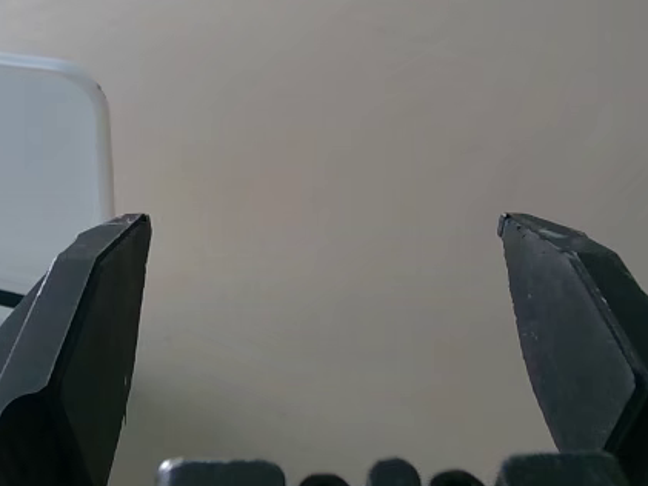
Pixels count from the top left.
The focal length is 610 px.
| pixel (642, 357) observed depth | 8 cm |
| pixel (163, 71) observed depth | 41 cm |
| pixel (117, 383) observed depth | 10 cm |
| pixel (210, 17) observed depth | 49 cm |
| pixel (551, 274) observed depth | 10 cm |
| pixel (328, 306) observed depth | 25 cm |
